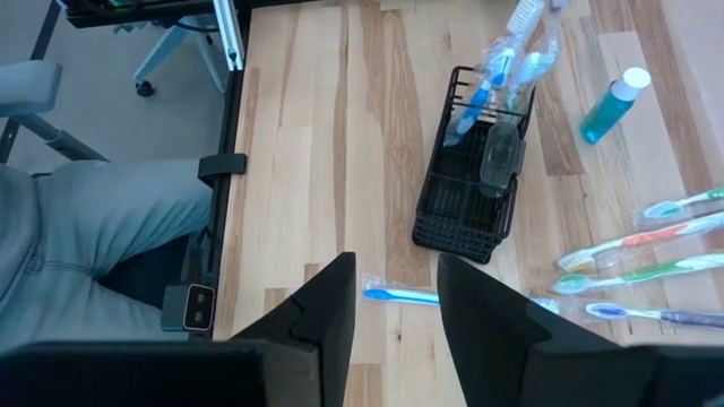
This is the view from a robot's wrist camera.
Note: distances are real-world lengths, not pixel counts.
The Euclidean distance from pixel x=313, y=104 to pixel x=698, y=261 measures 439 mm.
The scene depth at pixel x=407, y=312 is 370 mm.
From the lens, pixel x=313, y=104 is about 466 mm away.
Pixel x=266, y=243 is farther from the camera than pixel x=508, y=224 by 130 mm.
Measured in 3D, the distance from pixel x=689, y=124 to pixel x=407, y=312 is 365 mm.
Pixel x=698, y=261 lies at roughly 347 mm from the camera.
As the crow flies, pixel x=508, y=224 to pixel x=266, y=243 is 258 mm.
